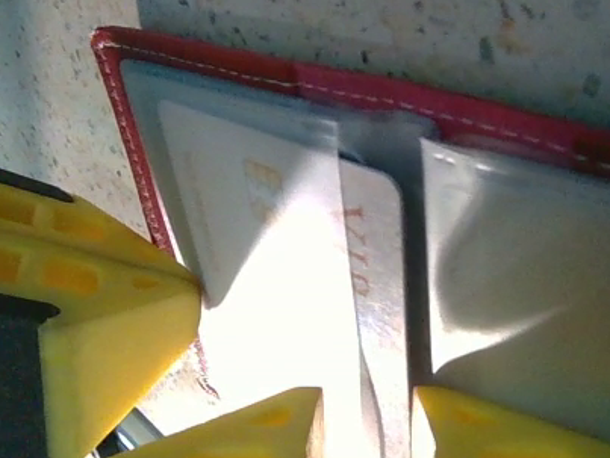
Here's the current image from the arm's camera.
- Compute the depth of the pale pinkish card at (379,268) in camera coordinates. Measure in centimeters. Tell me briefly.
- About 8.7 cm.
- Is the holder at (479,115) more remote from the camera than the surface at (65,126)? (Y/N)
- N
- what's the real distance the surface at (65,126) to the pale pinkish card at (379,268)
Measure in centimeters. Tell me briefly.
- 12.5 cm
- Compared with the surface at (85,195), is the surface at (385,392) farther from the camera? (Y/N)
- N
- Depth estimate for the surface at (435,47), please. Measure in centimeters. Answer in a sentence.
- That's 7.2 cm.
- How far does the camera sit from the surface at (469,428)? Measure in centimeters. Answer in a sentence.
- The camera is 7.5 cm from the surface at (469,428).
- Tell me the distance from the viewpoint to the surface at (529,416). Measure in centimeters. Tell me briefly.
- About 7.7 cm from the camera.
